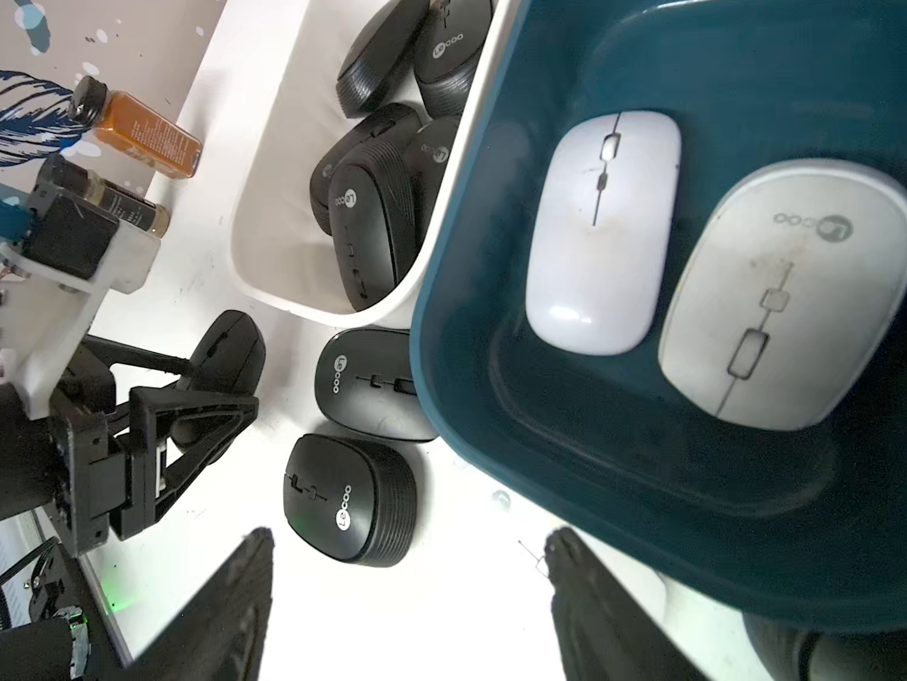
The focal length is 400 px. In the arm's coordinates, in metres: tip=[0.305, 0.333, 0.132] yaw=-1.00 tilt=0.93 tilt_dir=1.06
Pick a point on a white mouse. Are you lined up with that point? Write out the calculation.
White mouse: pixel (601, 229)
Where the gripper would land if lowered straight down: (542, 507)
Offset right in the image ≈ 0.045 m
Offset up in the image ≈ 0.110 m
Image right, in the arm's axes = (cos(yaw), sin(yaw)) = (cos(-1.00), sin(-1.00)) = (0.540, -0.841)
Image up, in the arm's axes = (-sin(yaw), cos(yaw)) = (0.841, 0.540)
Move = offset right × image right + offset up × image up = 0.045 × (0.540, -0.841) + 0.110 × (0.841, 0.540) = (0.117, 0.022) m
New position = tip + move = (0.305, 0.333) + (0.117, 0.022) = (0.422, 0.355) m
Length of the move = √(0.117² + 0.022²) = 0.119 m
Lined up (within 0.02 m)? 0.119 ≥ 0.02, so no
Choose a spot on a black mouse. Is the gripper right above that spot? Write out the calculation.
Black mouse: pixel (349, 481)
Where the gripper would land if lowered straight down: (542, 507)
Offset right in the image ≈ -0.093 m
Offset up in the image ≈ 0.010 m
Image right, in the arm's axes = (cos(yaw), sin(yaw)) = (cos(-1.00), sin(-1.00)) = (0.540, -0.841)
Image up, in the arm's axes = (-sin(yaw), cos(yaw)) = (0.841, 0.540)
Move = offset right × image right + offset up × image up = -0.093 × (0.540, -0.841) + 0.010 × (0.841, 0.540) = (-0.042, 0.084) m
New position = tip + move = (0.305, 0.333) + (-0.042, 0.084) = (0.263, 0.417) m
Length of the move = √((-0.042)² + 0.084²) = 0.094 m
Lined up (within 0.02 m)? 0.094 ≥ 0.02, so no
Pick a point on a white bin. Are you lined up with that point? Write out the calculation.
White bin: pixel (285, 266)
Where the gripper would land if lowered straight down: (542, 507)
Offset right in the image ≈ -0.158 m
Offset up in the image ≈ 0.142 m
Image right, in the arm's axes = (cos(yaw), sin(yaw)) = (cos(-1.00), sin(-1.00)) = (0.540, -0.841)
Image up, in the arm's axes = (-sin(yaw), cos(yaw)) = (0.841, 0.540)
Move = offset right × image right + offset up × image up = -0.158 × (0.540, -0.841) + 0.142 × (0.841, 0.540) = (0.034, 0.210) m
New position = tip + move = (0.305, 0.333) + (0.034, 0.210) = (0.339, 0.543) m
Length of the move = √(0.034² + 0.210²) = 0.213 m
Lined up (within 0.02 m)? 0.213 ≥ 0.02, so no
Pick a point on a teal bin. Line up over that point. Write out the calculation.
Teal bin: pixel (823, 526)
Where the gripper would land if lowered straight down: (542, 507)
Offset right in the image ≈ 0.095 m
Offset up in the image ≈ 0.001 m
Image right, in the arm's axes = (cos(yaw), sin(yaw)) = (cos(-1.00), sin(-1.00)) = (0.540, -0.841)
Image up, in the arm's axes = (-sin(yaw), cos(yaw)) = (0.841, 0.540)
Move = offset right × image right + offset up × image up = 0.095 × (0.540, -0.841) + 0.001 × (0.841, 0.540) = (0.052, -0.079) m
New position = tip + move = (0.305, 0.333) + (0.052, -0.079) = (0.357, 0.254) m
Length of the move = √(0.052² + (-0.079)²) = 0.095 m
Lined up before moving (within 0.02 m)? 0.095 ≥ 0.02, so no
